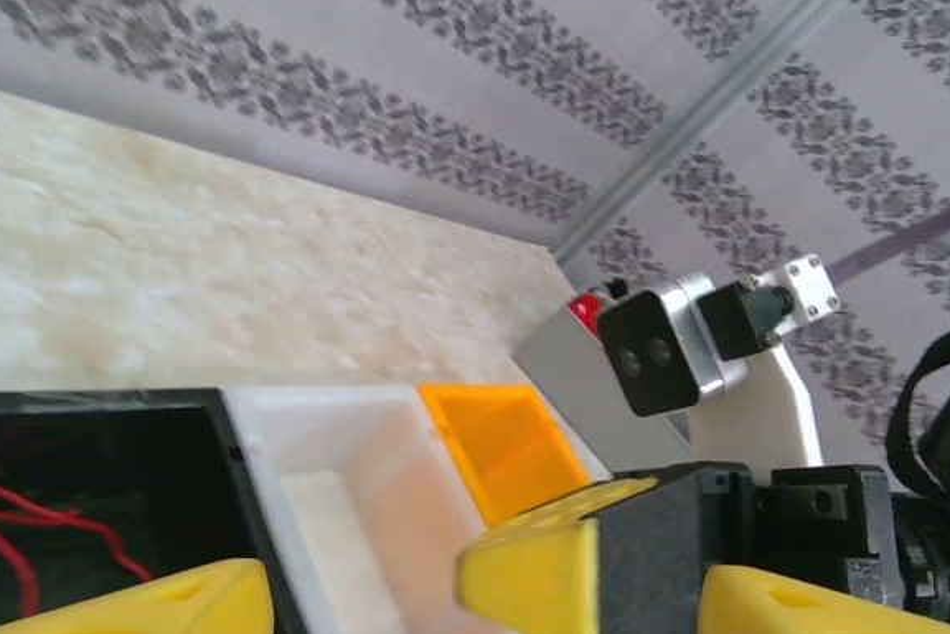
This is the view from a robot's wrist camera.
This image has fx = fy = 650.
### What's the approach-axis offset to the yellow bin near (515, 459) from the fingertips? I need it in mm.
328 mm.

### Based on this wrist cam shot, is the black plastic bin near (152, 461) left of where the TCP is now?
Yes.

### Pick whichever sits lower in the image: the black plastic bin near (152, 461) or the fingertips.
The fingertips.

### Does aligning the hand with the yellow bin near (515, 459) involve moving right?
Yes.

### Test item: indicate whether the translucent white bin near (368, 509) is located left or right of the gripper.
Left.

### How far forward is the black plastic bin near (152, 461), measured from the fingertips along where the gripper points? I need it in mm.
177 mm.

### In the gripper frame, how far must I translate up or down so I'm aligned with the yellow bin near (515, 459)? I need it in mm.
204 mm down.

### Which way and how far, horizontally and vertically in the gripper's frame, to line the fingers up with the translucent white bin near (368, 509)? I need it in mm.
71 mm to the left; 186 mm down.

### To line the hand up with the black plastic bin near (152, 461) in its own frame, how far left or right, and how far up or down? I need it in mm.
154 mm to the left; 101 mm down.

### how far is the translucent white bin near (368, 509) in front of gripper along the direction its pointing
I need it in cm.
24.7 cm.

